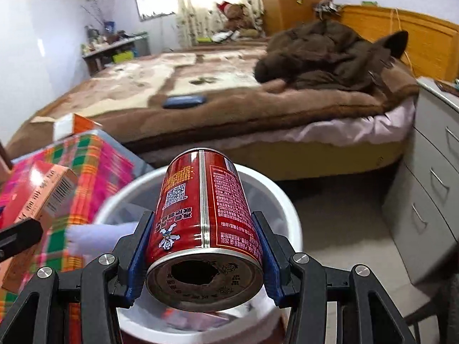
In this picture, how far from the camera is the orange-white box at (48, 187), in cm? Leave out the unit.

13.1

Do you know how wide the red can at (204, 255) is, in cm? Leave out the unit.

4.4

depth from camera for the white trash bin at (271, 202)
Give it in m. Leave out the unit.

0.251

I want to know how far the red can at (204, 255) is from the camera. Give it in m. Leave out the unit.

0.073

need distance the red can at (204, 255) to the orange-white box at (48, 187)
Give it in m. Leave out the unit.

0.127

